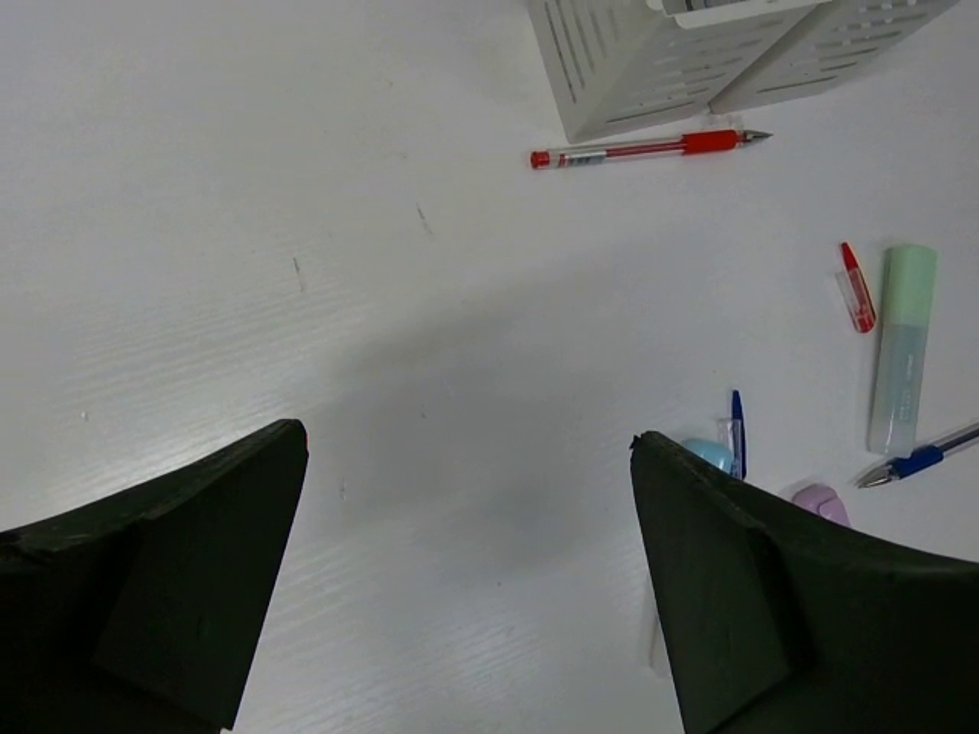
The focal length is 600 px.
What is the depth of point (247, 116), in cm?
27.9
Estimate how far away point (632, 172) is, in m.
0.315
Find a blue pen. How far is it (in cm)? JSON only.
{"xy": [918, 456], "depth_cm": 33.3}
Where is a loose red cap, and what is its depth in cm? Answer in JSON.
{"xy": [857, 286], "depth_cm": 33.5}
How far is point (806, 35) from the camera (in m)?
0.254
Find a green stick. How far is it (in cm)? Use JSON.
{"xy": [903, 349], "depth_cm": 32.5}
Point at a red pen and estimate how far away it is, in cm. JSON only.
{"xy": [643, 149], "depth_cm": 31.0}
